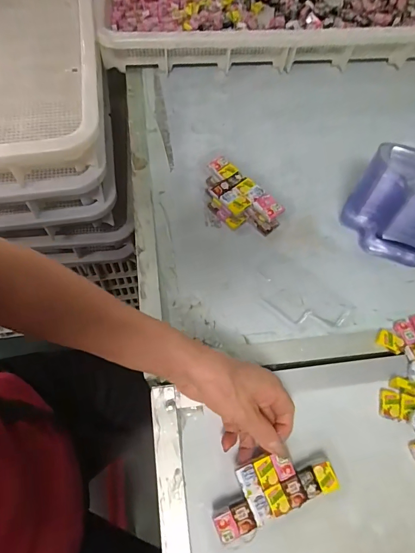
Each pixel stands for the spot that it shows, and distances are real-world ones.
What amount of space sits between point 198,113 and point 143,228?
9.79 inches

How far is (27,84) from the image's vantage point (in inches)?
21.26

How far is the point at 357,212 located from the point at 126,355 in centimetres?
33.3

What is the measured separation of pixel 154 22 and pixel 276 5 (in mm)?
240

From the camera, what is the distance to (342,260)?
0.451 m

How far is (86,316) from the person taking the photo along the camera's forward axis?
28.5 cm

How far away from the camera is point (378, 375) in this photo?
389 millimetres

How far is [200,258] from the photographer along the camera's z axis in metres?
0.450

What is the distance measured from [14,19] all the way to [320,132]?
1.886ft

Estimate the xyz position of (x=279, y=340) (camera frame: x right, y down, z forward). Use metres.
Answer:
(0.079, 0.072, 0.399)

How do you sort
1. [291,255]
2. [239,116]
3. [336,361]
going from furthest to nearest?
[239,116] → [291,255] → [336,361]

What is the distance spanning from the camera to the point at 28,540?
0.888 ft

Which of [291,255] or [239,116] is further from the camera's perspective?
[239,116]

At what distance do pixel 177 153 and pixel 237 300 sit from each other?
0.264 meters

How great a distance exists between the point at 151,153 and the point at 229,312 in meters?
0.279

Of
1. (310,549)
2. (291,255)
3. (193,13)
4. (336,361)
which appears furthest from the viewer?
(193,13)

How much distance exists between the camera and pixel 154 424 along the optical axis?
0.349 meters

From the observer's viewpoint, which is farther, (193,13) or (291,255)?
(193,13)

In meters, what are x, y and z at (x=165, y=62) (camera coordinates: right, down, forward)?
(-0.073, -0.357, 0.604)

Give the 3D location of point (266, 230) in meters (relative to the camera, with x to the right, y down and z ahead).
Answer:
(0.074, -0.059, 0.463)

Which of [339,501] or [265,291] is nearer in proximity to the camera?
[339,501]

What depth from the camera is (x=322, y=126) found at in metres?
0.573

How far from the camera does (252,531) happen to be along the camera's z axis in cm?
31.3
